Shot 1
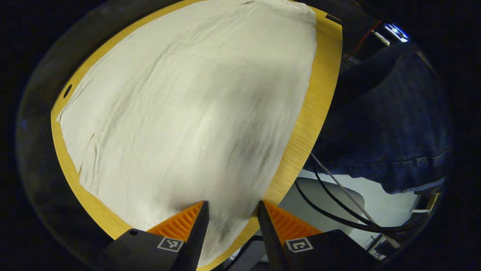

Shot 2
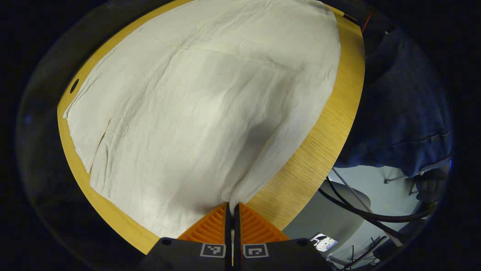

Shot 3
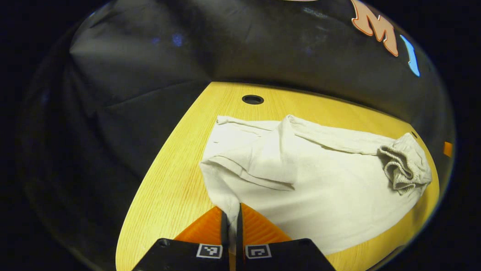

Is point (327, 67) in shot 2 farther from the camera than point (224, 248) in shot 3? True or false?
true
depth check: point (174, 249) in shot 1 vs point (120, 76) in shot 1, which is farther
point (120, 76) in shot 1
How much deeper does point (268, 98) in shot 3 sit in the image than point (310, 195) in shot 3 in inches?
approx. 9.0 inches
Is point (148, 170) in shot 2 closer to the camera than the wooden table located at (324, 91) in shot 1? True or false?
true
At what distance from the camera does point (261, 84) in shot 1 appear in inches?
approx. 6.6 inches
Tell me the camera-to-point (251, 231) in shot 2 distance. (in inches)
approx. 3.4 inches
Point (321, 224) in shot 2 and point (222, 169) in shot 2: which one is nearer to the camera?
point (222, 169) in shot 2
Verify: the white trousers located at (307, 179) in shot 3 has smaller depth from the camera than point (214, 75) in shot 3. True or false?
true
